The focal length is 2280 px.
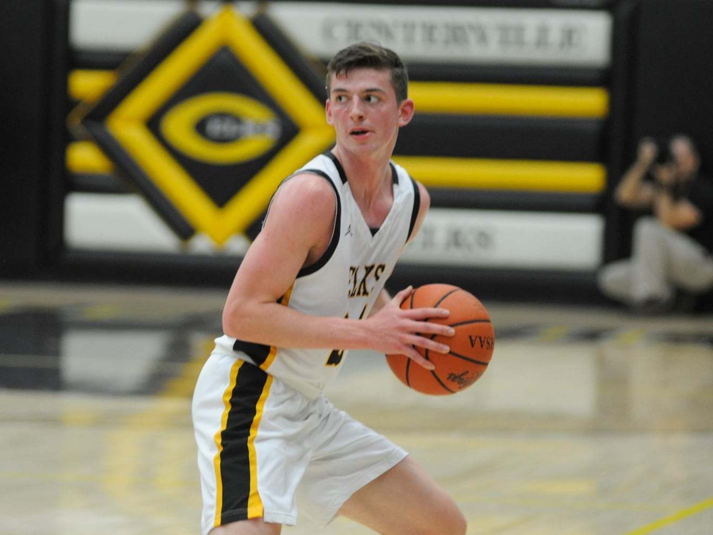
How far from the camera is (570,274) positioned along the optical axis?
20.1 m

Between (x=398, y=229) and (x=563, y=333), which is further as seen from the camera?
(x=563, y=333)

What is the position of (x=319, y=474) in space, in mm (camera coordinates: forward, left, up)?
(5988, 97, -544)

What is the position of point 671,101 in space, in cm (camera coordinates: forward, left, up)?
(1984, -274, 144)

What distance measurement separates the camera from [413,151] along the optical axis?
2039cm

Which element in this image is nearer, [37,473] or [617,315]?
[37,473]

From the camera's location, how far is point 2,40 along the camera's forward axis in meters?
21.3

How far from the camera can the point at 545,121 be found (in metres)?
20.0

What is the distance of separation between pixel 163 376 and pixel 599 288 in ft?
23.9

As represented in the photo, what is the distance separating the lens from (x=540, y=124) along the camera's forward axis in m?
20.0

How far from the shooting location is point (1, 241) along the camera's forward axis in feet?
70.5

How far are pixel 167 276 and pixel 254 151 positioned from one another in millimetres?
1436

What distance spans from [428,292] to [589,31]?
14.0 meters

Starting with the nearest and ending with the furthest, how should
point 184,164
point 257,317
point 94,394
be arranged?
1. point 257,317
2. point 94,394
3. point 184,164

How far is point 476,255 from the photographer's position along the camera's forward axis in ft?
66.1

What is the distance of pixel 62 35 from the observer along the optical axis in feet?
69.7

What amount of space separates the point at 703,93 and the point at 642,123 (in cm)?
59

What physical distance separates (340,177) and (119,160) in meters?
15.6

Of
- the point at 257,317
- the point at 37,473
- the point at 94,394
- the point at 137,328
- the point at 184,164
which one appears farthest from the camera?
the point at 184,164

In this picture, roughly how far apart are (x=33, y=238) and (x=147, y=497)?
13.1m

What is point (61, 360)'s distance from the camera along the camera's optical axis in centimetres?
1442

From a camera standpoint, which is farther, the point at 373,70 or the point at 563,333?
the point at 563,333

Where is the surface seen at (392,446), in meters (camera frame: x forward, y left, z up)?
(6.07, -0.10, -0.48)
